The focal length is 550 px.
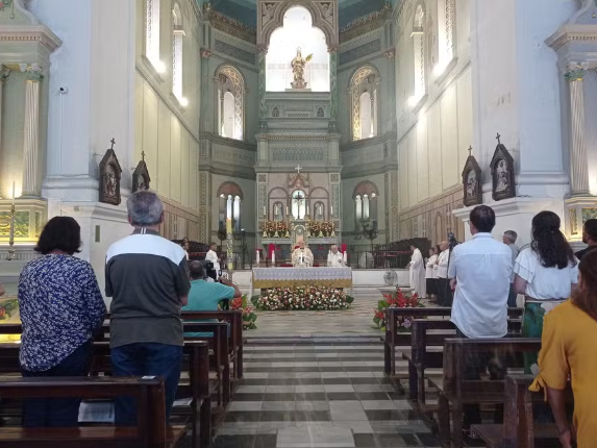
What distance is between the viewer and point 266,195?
25.1 meters

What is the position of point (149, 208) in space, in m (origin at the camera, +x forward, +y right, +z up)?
(3.22, -0.87, 0.09)

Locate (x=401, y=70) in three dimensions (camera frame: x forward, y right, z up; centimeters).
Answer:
(2390, 448, 667)

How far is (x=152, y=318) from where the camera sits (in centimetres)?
311

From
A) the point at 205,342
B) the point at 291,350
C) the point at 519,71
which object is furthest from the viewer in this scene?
the point at 519,71

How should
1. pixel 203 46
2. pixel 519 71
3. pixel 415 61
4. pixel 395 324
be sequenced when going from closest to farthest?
pixel 395 324 → pixel 519 71 → pixel 415 61 → pixel 203 46

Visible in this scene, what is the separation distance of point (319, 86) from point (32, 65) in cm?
1925

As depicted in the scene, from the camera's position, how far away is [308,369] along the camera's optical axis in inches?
276

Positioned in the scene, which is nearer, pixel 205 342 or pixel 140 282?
pixel 140 282

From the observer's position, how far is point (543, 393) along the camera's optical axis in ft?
8.60

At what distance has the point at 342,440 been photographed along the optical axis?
14.1ft

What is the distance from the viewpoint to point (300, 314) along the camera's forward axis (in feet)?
42.1

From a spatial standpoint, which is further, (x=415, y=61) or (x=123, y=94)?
(x=415, y=61)

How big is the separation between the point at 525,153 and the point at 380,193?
14850 mm

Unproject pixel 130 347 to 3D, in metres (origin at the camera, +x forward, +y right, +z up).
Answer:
(3.13, -0.95, -0.70)

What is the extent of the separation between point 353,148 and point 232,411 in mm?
22872

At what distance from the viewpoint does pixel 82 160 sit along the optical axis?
11001 mm

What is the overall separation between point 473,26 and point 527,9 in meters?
2.03

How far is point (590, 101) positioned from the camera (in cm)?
1043

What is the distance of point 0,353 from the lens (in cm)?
384

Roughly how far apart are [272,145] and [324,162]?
2554 millimetres

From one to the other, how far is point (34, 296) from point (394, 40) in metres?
24.5
